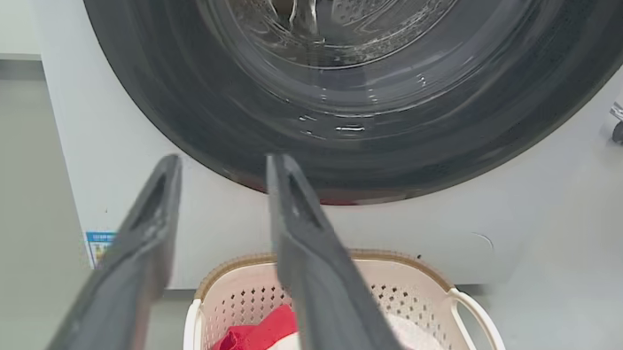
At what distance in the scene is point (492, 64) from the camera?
0.462 metres

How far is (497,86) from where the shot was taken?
0.465 meters

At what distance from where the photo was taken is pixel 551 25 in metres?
0.432

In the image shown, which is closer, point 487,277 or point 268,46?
point 268,46

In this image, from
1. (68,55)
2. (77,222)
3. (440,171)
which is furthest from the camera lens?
(77,222)

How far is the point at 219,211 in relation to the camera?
1.722 feet

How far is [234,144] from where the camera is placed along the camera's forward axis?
0.432 metres

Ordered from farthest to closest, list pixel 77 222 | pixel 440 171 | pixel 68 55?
pixel 77 222 → pixel 440 171 → pixel 68 55

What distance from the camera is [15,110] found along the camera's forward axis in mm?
878

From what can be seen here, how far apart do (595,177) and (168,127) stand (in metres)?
1.091

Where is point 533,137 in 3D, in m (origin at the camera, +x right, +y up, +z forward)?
(0.221, 0.039, 0.483)

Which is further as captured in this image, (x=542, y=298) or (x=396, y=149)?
(x=542, y=298)

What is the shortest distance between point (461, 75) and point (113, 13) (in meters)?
0.344

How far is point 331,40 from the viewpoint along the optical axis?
1.471ft

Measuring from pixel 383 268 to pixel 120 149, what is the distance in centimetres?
33.7

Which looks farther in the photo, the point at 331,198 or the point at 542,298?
the point at 542,298

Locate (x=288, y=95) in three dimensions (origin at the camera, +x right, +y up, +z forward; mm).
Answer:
(-23, 81, 442)

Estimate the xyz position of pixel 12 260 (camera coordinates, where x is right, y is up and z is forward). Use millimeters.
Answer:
(-470, -139, 613)

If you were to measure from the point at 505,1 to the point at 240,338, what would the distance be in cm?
45.1

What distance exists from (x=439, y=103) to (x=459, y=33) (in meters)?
0.072

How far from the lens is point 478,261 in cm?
66.4

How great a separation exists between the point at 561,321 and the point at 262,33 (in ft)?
2.236

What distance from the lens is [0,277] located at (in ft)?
1.920
